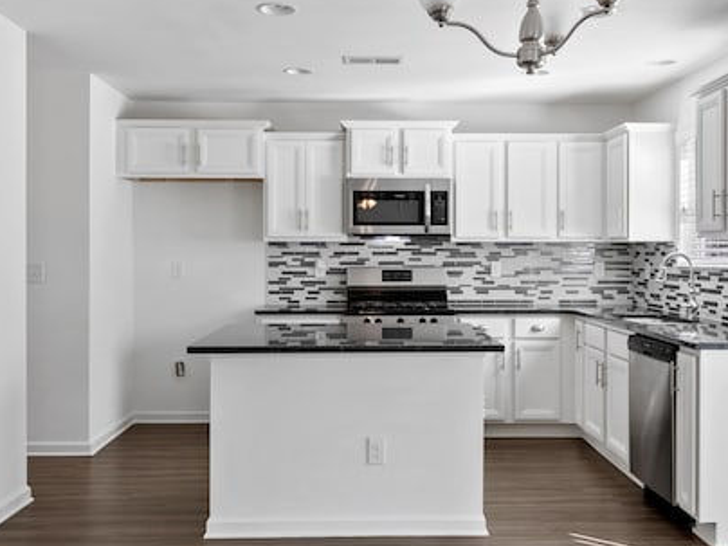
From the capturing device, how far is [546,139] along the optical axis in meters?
5.68

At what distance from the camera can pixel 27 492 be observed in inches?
161

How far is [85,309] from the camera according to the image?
4.94 metres

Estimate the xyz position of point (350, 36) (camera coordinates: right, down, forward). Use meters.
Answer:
(-0.07, -1.29, 4.13)

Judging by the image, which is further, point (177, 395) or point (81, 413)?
point (177, 395)

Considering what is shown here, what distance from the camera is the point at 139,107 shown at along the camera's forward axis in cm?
594

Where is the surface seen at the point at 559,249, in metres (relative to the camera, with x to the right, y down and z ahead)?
(1.57, -0.19, 6.06)

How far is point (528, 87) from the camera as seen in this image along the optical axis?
5.35 metres

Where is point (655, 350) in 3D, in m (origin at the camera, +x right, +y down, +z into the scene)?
(1.50, 0.40, 3.88)

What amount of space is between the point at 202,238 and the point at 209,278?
316 mm

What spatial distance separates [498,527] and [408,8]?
8.31 feet

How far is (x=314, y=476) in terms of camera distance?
3589mm

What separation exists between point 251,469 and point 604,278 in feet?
11.8

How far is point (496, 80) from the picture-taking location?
510 centimetres

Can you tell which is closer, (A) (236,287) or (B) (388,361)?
(B) (388,361)

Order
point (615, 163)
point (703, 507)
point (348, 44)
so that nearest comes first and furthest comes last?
point (703, 507)
point (348, 44)
point (615, 163)

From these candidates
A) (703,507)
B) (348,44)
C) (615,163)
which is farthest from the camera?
(615,163)

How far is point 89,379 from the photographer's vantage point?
497 cm

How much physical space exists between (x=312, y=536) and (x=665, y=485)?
1.75m

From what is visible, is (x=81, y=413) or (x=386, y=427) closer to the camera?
(x=386, y=427)

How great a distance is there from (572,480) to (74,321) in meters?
3.25

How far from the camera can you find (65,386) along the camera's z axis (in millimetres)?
4967

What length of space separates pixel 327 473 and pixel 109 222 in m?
2.75
